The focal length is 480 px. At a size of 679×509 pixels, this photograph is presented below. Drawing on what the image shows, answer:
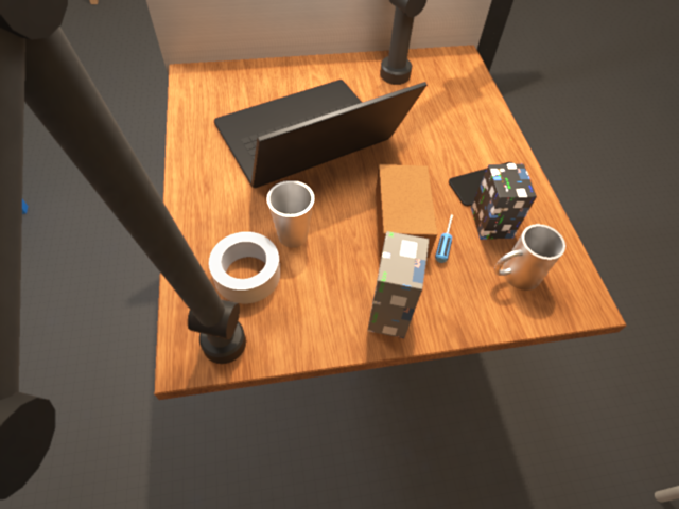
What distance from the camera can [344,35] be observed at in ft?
3.853

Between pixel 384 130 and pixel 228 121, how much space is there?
338 mm

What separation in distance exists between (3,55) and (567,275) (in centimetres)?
86.5

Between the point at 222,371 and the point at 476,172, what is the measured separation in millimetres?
630

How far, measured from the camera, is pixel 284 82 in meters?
1.140

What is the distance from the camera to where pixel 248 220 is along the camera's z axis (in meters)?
0.907

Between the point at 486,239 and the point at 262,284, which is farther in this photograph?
the point at 486,239

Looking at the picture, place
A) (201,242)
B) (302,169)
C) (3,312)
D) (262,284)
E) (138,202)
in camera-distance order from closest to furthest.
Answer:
(3,312)
(138,202)
(262,284)
(201,242)
(302,169)

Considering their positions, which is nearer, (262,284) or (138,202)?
(138,202)

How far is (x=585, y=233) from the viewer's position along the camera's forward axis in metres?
1.899

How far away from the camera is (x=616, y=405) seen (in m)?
1.518

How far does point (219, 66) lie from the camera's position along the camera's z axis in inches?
45.81

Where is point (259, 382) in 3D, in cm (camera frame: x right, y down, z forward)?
(-12.4, 19.9, 74.8)

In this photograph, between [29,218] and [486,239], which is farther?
[29,218]

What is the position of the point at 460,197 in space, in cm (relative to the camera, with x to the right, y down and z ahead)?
(23.9, -11.2, 94.9)

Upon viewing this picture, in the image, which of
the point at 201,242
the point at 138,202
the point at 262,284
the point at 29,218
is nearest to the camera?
the point at 138,202

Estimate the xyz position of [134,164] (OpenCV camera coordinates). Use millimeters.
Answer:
(-155, -68, 364)

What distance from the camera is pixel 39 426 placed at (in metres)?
0.266

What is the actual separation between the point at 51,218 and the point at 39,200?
0.373 ft

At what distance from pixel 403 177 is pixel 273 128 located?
324 millimetres

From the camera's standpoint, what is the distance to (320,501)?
133.4cm

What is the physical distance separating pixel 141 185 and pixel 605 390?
1.616 m

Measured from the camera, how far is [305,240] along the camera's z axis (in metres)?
0.874
